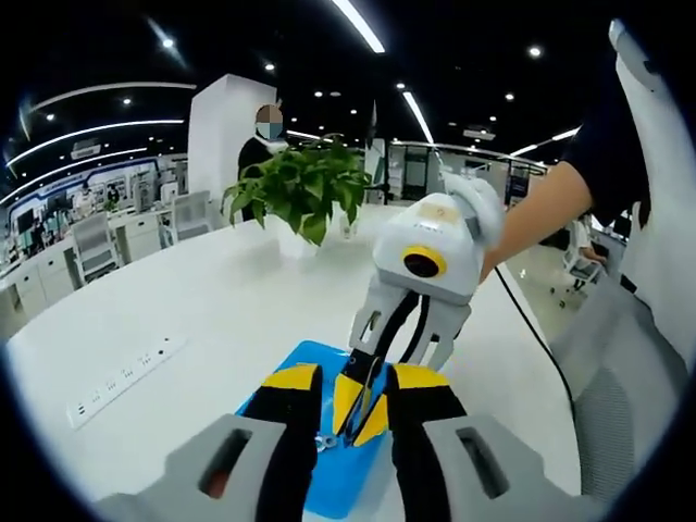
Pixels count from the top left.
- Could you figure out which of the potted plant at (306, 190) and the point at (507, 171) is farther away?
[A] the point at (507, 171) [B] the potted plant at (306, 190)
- A
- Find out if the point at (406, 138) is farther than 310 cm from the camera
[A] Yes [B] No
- A
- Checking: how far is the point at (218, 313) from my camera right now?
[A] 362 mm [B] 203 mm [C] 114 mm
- A
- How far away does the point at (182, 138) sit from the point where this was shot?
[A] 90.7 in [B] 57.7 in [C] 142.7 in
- C
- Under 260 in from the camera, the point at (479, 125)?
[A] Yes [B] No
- A
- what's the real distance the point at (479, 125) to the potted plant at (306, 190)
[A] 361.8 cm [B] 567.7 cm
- B
